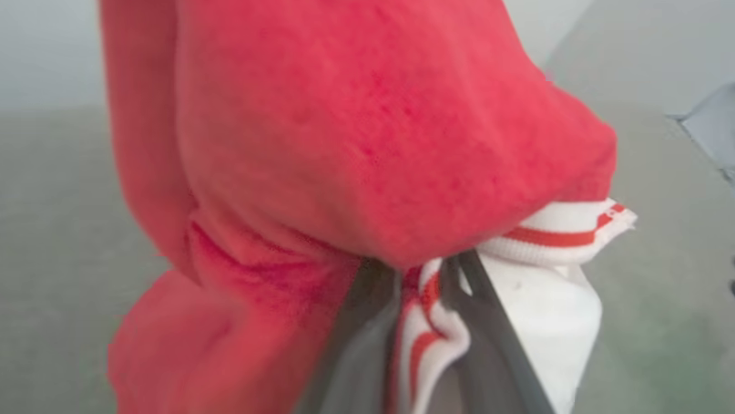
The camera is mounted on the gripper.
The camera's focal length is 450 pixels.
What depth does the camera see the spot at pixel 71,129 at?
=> Around 12.6 in.
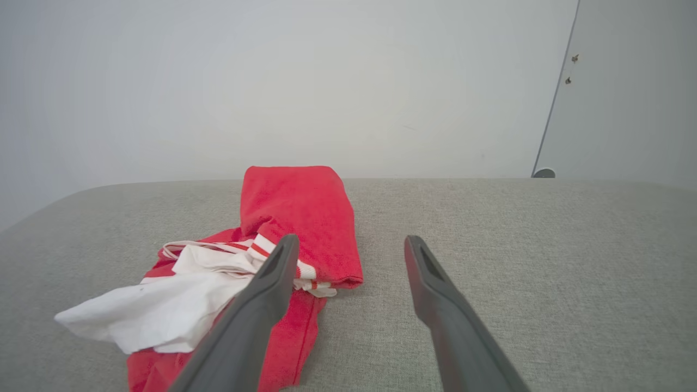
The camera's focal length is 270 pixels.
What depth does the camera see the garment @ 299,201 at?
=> Around 8.2 in.
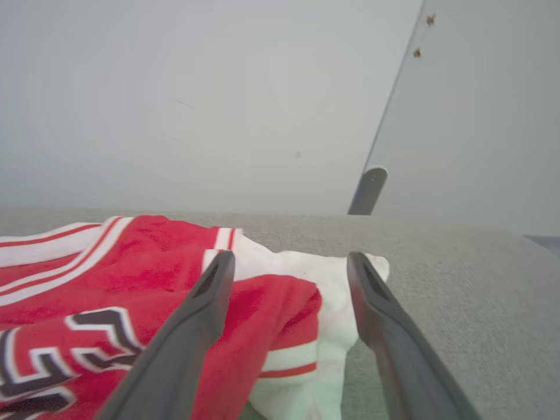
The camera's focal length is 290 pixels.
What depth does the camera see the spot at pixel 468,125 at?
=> Around 16.4 in.
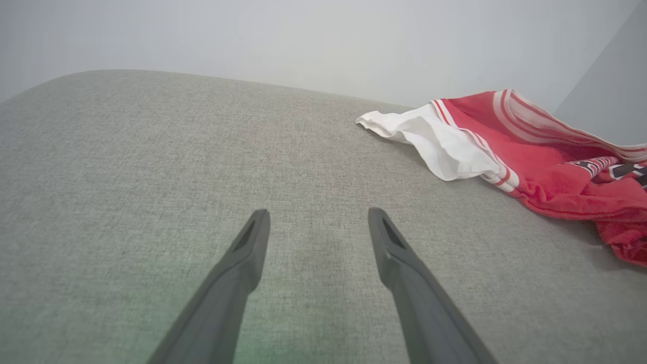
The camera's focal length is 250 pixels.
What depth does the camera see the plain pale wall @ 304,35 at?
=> Around 18.1 in.
